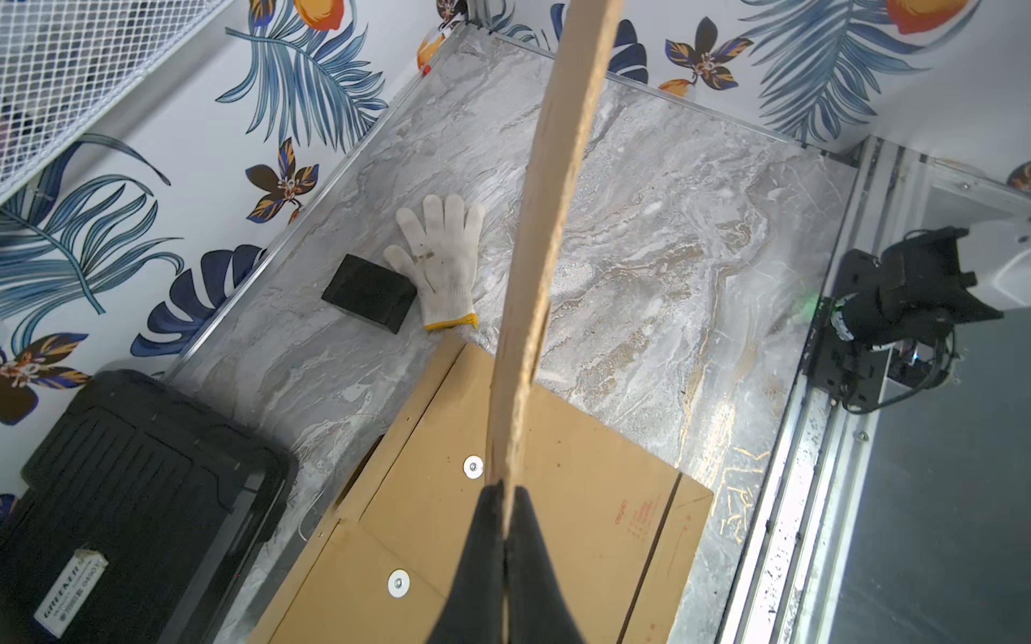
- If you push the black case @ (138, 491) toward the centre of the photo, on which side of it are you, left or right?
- left
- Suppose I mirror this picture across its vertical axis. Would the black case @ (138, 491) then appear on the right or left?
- right
